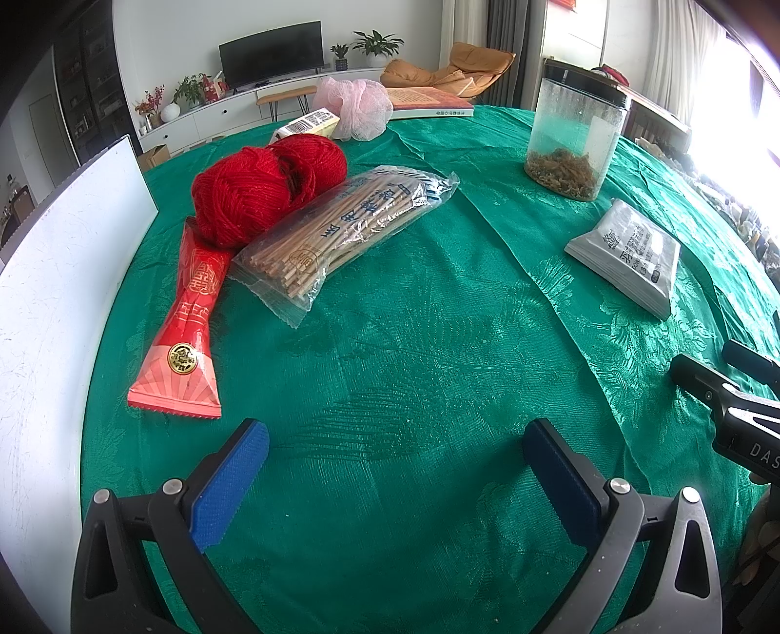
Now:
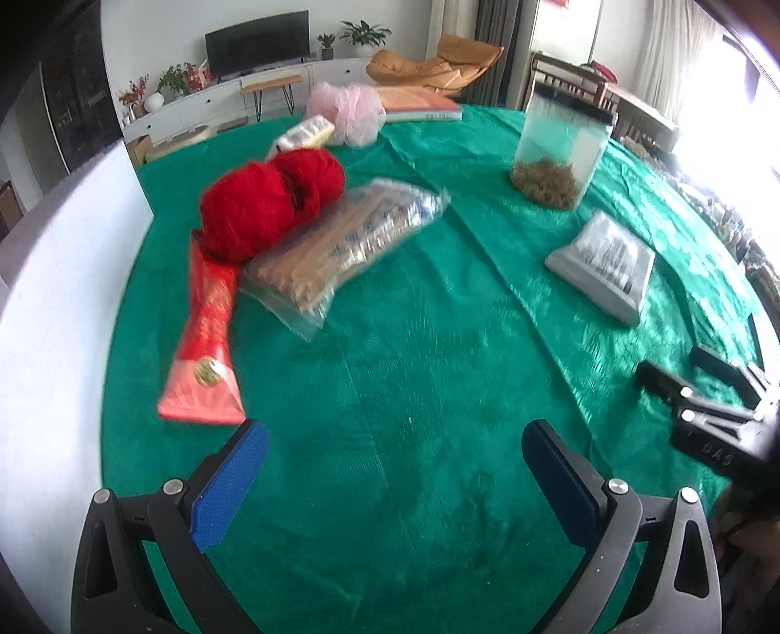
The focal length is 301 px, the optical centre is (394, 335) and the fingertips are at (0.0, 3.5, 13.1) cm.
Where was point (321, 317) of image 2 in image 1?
[310, 302]
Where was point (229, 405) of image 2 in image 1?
[205, 396]
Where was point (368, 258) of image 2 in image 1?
[366, 238]
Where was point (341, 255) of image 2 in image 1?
[336, 236]
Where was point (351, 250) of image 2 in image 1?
[347, 231]
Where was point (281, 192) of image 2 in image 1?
[276, 176]
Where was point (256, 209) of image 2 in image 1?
[248, 192]
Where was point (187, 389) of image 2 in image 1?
[160, 377]
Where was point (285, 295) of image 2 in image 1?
[275, 280]
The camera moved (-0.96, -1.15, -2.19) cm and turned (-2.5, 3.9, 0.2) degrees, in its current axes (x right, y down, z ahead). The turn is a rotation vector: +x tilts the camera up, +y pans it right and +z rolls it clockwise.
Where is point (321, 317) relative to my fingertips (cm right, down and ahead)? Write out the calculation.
Same point in image 1: (310, 302)
Lens distortion: small
Without the rotation = (310, 302) rotated by (2.5, -3.9, -0.2) degrees = (287, 288)
Disparity in x = 287 − 321 = -34 px
Pixels from centre = 287 − 394 = -107 px
Depth = (focal length × move right − pixels from centre × move ahead) / disparity = (301 × (-0.96) − (-107) × (-2.19)) / (-34) = (-288.96 − 234.33) / (-34) = -523.29 / (-34) = 15.4 cm
Right of the camera = (x − centre x) × depth / focal length = (321 − 394) × 15.4 / 301 = -3.7 cm
Down from the camera = (y − centre y) × depth / focal length = (317 − 335) × 15.4 / 301 = -0.9 cm
Offset = (right, down, depth) − fingertips = (-3.7, -0.9, 15.4) − (0.0, 3.5, 13.1) = (-3.7, -4.4, 2.3) cm
Would the fingertips close on that exact spot? no
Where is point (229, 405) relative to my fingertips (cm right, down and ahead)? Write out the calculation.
Same point in image 1: (205, 396)
Lens distortion: too large to triangulate
Depth ≈ 12.7 cm
Right of the camera ≈ -8.0 cm
Down from the camera ≈ 3.4 cm
Offset = (right, down, depth) − fingertips = (-8.0, 3.4, 12.7) − (0.0, 3.5, 13.1) = (-8.0, -0.1, -0.4) cm
Would the fingertips close on that exact spot? no
